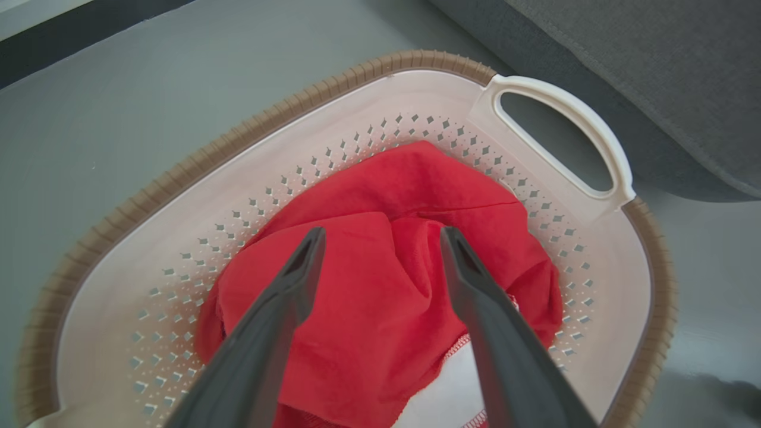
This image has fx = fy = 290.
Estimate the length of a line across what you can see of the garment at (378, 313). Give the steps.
True span ≈ 15.8 cm
Edges: (313, 186), (417, 390)
Apparent span = sqrt((417 - 313)^2 + (390 - 186)^2) = 229 px
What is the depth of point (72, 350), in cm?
11.3
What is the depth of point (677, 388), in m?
0.280
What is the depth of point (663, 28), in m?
0.200
